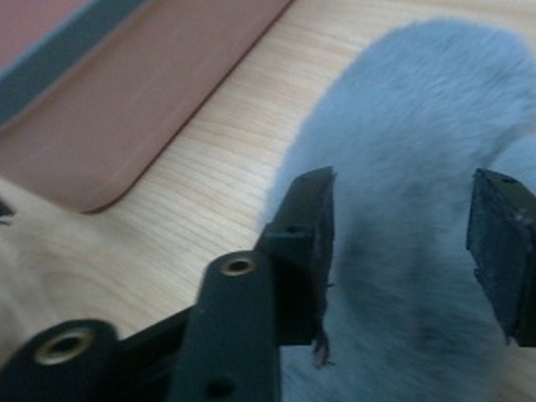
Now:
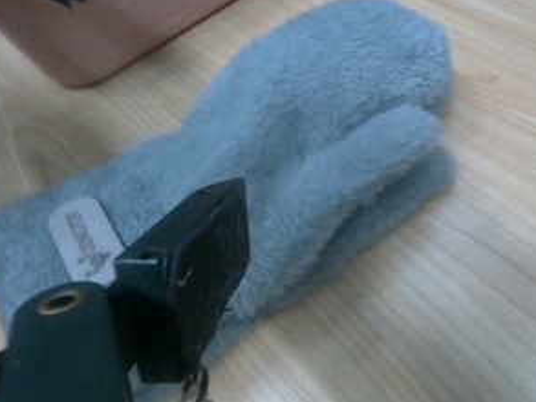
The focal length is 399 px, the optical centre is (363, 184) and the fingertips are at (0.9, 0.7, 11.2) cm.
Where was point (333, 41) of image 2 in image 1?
[417, 84]
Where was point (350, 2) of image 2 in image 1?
[405, 34]
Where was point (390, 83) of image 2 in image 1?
[497, 115]
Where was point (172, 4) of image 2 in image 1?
[178, 89]
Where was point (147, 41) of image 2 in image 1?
[161, 135]
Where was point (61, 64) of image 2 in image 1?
[76, 192]
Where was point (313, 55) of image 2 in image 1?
[405, 110]
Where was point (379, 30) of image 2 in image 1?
[457, 56]
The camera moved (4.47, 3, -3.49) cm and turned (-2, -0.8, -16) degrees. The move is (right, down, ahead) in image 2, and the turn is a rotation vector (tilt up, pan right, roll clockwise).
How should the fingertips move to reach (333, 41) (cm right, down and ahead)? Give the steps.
In image 1: (417, 84)
Lens distortion: small
Corrected for the turn = (417, 84) rotated by (2, 0.8, 16) degrees = (451, 89)
Disparity in x = 451 - 333 = 118 px
Pixels from centre = 451 - 363 = 88 px
Depth = (focal length · move right - pixels from centre · move ahead) / disparity = (399 · 4.47 - 88 · (-3.49)) / 118 = (1783.53 - (-307.12)) / 118 = 2090.65 / 118 = 17.7 cm
Right of the camera = (x - centre x) · depth / focal length = (333 - 363) · 17.7 / 399 = -1.3 cm
Down from the camera = (y - centre y) · depth / focal length = (41 - 184) · 17.7 / 399 = -6.3 cm
From the fingertips = (right, down, depth) - fingertips = (-1.3, -6.3, 17.7) - (0.9, 0.7, 11.2) = (-2.2, -7.0, 6.5) cm
Between the fingers? no
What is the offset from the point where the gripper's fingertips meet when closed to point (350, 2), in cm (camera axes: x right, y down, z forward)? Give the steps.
In image 1: (405, 34)
Lens distortion: small
Corrected for the turn = (405, 34) rotated by (2, 0.8, 16) degrees = (453, 36)
Disparity in x = 453 - 350 = 103 px
Pixels from centre = 453 - 363 = 90 px
Depth = (focal length · move right - pixels from centre · move ahead) / disparity = (399 · 4.47 - 90 · (-3.49)) / 103 = (1783.53 - (-314.1)) / 103 = 2097.63 / 103 = 20.4 cm
Right of the camera = (x - centre x) · depth / focal length = (350 - 363) · 20.4 / 399 = -0.7 cm
Down from the camera = (y - centre y) · depth / focal length = (2 - 184) · 20.4 / 399 = -9.3 cm
From the fingertips = (right, down, depth) - fingertips = (-0.7, -9.3, 20.4) - (0.9, 0.7, 11.2) = (-1.6, -10.0, 9.2) cm
Between the fingers? no
